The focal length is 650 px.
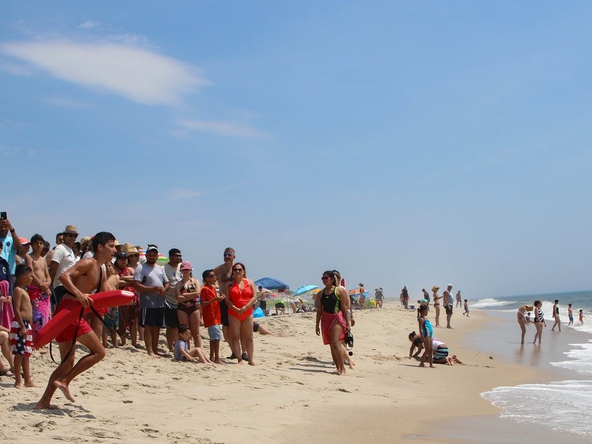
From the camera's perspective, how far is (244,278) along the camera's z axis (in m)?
9.84

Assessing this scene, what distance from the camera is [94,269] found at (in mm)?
5892

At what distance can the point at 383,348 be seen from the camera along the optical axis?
15.0 meters

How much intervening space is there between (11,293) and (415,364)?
24.6 feet

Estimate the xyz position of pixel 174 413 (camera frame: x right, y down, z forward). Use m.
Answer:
(-1.11, 1.76, 6.04)

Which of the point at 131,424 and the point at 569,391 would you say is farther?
the point at 569,391

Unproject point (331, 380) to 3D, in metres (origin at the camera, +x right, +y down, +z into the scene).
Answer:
(0.49, 2.20, 9.09)

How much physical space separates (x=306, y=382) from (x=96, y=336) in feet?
11.6

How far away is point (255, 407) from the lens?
6.68 m

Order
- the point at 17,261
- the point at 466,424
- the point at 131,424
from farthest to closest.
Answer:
the point at 17,261
the point at 466,424
the point at 131,424

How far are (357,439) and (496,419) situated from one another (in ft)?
7.24

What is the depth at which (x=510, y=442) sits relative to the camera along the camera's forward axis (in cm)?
600

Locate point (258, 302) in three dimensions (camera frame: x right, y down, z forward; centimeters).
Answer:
(-136, 296, 2400)

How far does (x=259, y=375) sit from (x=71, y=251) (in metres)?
3.26

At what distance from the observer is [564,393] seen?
9084mm

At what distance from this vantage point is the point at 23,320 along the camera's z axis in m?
6.69

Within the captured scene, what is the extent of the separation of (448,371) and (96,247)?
24.3 feet

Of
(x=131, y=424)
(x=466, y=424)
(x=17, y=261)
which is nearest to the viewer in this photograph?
(x=131, y=424)

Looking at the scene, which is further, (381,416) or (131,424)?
(381,416)

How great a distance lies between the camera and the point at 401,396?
8.36 meters

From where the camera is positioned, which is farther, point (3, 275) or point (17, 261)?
point (17, 261)

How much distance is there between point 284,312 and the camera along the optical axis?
29.5 metres

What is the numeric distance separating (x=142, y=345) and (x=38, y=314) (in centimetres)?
234
